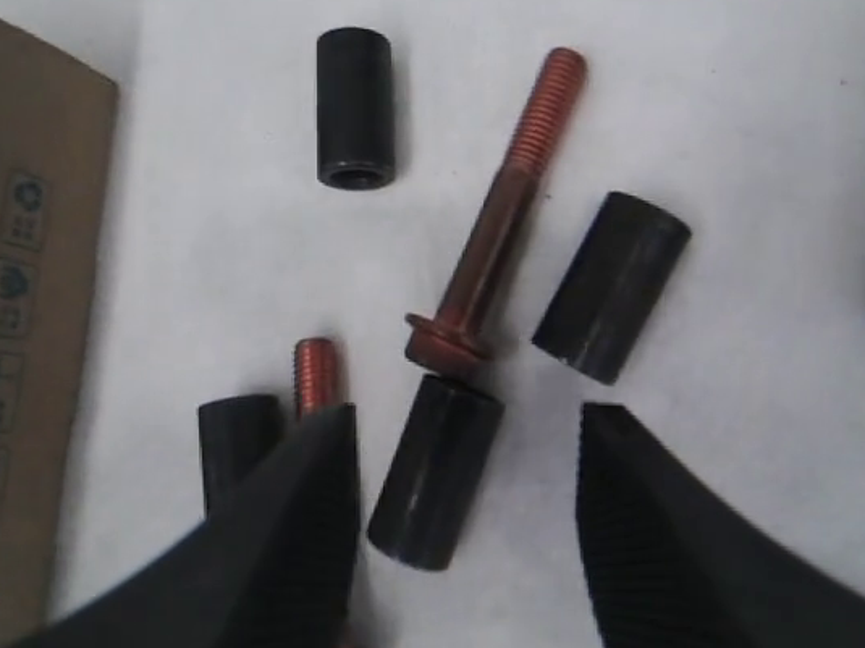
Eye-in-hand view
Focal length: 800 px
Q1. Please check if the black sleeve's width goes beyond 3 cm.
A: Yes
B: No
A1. B

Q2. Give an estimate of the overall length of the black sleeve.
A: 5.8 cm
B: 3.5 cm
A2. B

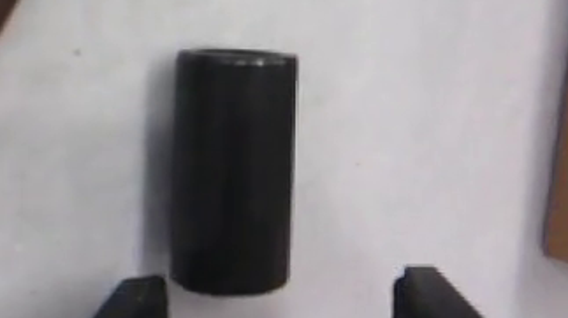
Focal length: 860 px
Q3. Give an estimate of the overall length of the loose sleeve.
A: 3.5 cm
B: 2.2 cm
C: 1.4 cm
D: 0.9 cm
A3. A

